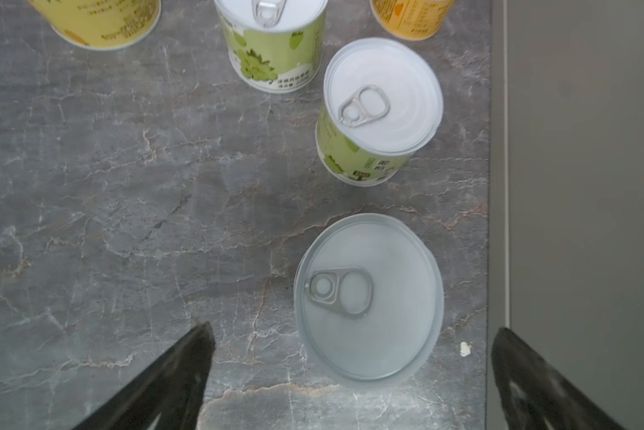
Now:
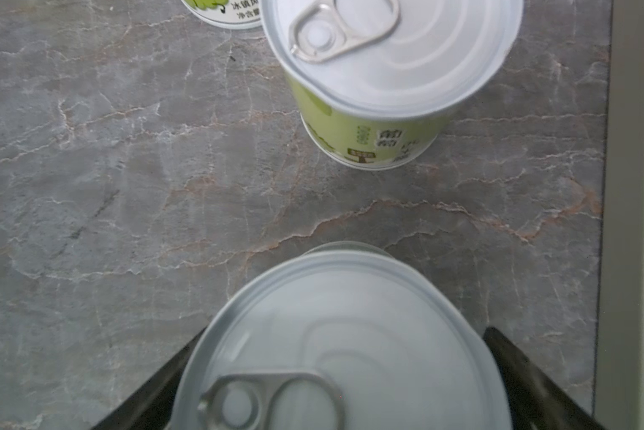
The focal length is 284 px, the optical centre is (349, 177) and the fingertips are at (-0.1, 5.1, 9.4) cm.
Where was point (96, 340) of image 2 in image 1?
[175, 299]
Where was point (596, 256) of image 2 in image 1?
[486, 238]
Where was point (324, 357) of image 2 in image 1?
[363, 262]
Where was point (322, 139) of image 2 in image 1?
[337, 165]
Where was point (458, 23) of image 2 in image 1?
[415, 113]
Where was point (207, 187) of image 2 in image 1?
[255, 194]
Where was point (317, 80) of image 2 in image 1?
[353, 135]
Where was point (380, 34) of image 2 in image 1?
[380, 115]
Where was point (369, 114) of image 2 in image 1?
[377, 152]
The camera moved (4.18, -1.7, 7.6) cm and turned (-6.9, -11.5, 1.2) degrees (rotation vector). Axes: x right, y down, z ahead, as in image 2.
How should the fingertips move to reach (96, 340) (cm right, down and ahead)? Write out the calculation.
Same point in image 1: (175, 299)
Lens distortion: small
Without the rotation = (175, 299) rotated by (6.9, 11.5, -1.2) degrees = (253, 254)
Disparity in x = 253 - 96 = 157 px
Pixels from centre = 253 - 349 = -96 px
Depth = (focal length × move right - pixels from centre × move ahead) / disparity = (284 × 4.18 - (-96) × 7.6) / 157 = (1187.12 - (-729.6)) / 157 = 1916.72 / 157 = 12.2 cm
Right of the camera ≈ -11.0 cm
Down from the camera ≈ 6.6 cm
Offset = (right, down, depth) - fingertips = (-11.0, 6.6, 12.2) - (-0.1, 5.1, 9.4) = (-10.9, 1.5, 2.8) cm
Between the fingers? no
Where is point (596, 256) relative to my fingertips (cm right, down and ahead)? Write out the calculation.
Same point in image 1: (486, 238)
Lens distortion: small
Without the rotation = (486, 238) rotated by (6.9, 11.5, -1.2) degrees = (562, 205)
Disparity in y = 205 - 256 = -51 px
Pixels from centre = 205 - 177 = 28 px
Depth = (focal length × move down - pixels from centre × move ahead) / disparity = (284 × (-1.7) - 28 × 7.6) / (-51) = (-482.8 - 212.8) / (-51) = -695.6 / (-51) = 13.6 cm
Right of the camera ≈ 11.8 cm
Down from the camera ≈ 3.6 cm
Offset = (right, down, depth) - fingertips = (11.8, 3.6, 13.6) - (-0.1, 5.1, 9.4) = (11.9, -1.5, 4.2) cm
Between the fingers? no
